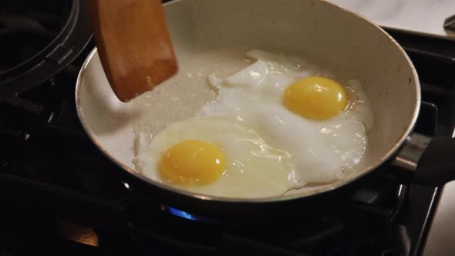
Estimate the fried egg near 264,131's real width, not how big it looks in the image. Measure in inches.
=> 3.8
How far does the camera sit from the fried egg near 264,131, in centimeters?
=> 43.7
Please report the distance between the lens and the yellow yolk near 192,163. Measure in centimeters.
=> 40.2
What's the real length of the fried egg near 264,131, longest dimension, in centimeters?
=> 15.9
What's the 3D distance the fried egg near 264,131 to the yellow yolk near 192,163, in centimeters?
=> 6.1
